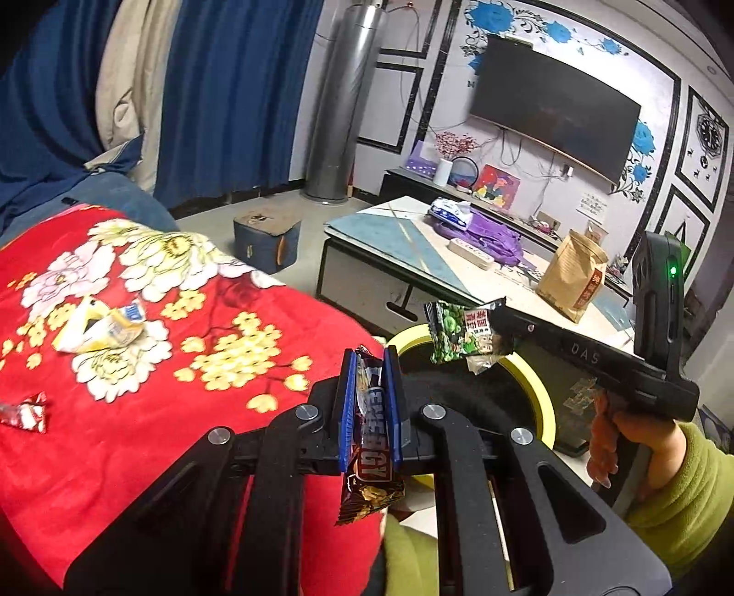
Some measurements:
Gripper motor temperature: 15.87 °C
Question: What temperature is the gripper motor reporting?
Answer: 15.87 °C

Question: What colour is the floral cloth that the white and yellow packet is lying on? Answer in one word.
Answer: Red

Question: Is the spot at pixel 498,342 farther from the camera than the brown wrapper near 375,454? Write 1 for yes and 0 for no.
Answer: 1

Question: Measure the straight-line distance from the brown wrapper near 375,454 to the spot at pixel 482,276. (in centimetres) Leave out the unit.
Answer: 80.9

Question: Estimate how far from the lens the spot at pixel 557,268 is. (in centimetres) Leave out the unit.
Answer: 71.9

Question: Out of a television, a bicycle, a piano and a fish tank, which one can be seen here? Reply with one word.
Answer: Television

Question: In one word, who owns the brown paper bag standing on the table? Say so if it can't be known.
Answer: Unknown

